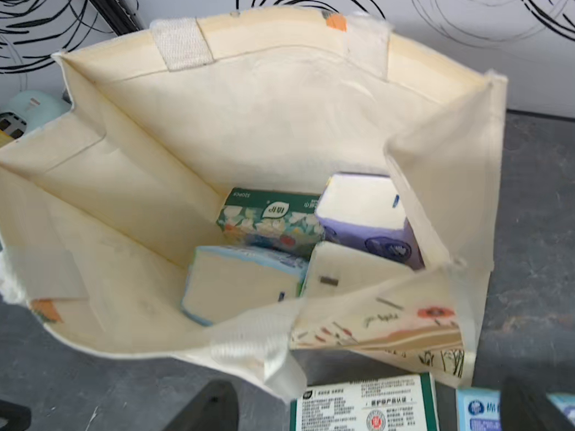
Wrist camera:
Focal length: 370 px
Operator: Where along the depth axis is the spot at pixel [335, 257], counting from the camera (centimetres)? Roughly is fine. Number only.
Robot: 33
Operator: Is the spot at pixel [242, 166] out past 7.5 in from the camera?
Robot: Yes.
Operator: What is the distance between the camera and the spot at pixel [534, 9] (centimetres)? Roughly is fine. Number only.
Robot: 39
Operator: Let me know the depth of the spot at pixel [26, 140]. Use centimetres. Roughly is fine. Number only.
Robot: 29
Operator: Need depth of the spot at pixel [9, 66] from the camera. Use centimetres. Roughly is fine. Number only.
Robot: 72
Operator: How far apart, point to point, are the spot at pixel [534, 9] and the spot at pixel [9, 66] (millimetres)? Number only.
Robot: 829
